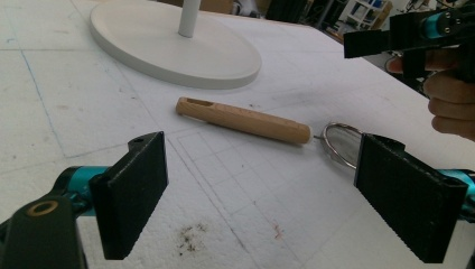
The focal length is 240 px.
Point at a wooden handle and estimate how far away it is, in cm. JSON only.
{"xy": [262, 124], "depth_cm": 21.3}
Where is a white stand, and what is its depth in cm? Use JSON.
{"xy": [212, 61], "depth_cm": 28.1}
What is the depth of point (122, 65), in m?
0.234
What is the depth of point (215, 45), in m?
0.318
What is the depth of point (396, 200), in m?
0.078
